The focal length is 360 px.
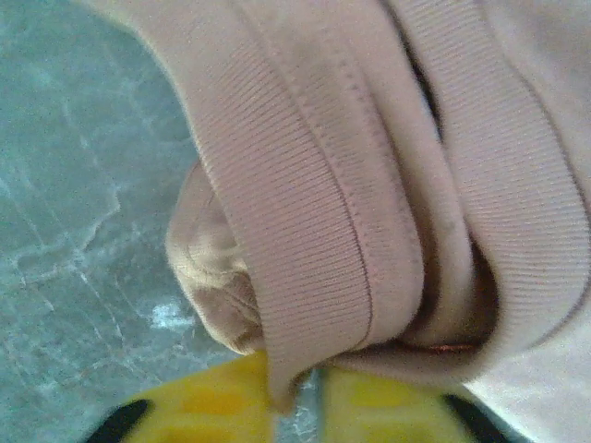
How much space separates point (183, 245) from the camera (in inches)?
3.34

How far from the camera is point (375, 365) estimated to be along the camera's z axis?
7.7cm

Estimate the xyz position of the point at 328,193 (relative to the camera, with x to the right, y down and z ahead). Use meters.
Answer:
(0.007, -0.006, 0.070)

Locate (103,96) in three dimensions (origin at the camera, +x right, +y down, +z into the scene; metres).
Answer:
(-0.040, -0.027, 0.078)

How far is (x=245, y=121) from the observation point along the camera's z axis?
0.071m

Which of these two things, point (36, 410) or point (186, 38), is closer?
point (186, 38)

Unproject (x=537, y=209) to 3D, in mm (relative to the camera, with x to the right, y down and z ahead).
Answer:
(50, -3, 73)

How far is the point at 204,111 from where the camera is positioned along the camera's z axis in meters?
0.072

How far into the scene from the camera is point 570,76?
0.242 feet

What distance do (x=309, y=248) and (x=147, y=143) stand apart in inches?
1.73

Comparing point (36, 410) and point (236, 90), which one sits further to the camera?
point (36, 410)

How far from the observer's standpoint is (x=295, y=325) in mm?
75

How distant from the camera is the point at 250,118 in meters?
0.071

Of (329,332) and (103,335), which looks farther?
(103,335)

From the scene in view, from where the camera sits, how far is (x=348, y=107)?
0.229ft

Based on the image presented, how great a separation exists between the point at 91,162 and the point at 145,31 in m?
0.031

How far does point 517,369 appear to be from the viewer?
105 millimetres

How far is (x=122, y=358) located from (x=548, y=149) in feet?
0.376

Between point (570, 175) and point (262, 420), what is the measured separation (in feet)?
0.254

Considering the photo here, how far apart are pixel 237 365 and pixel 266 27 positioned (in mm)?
70

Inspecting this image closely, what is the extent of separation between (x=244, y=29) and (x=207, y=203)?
0.036m
